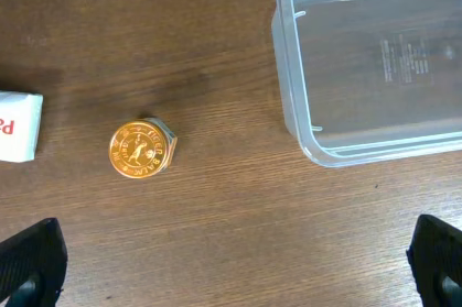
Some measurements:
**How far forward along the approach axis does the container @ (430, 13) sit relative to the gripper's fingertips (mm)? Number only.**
244

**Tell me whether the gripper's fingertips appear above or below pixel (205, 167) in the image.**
below

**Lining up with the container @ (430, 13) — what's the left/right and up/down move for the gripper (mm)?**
right by 164, then up by 12

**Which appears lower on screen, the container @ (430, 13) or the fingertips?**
the fingertips

